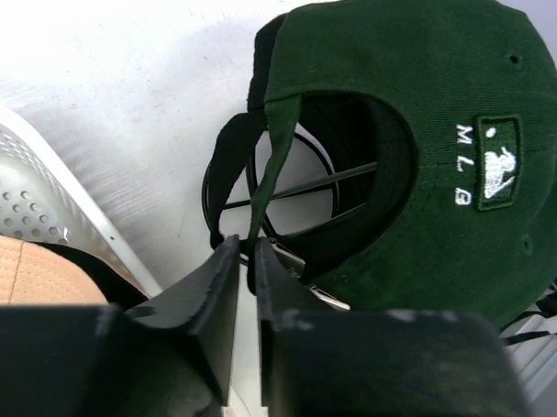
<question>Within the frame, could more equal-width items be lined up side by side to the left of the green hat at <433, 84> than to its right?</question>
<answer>yes</answer>
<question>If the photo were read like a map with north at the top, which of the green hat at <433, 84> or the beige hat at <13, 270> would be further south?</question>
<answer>the beige hat</answer>
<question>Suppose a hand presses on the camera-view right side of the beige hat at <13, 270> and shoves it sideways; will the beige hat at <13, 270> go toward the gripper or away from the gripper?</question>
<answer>away from the gripper</answer>
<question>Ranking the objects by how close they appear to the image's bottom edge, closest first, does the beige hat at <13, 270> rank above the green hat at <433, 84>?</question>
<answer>yes</answer>
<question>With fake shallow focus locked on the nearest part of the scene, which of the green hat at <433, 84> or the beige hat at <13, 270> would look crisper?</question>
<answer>the green hat</answer>
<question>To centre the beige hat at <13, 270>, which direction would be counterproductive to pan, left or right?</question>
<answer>right</answer>
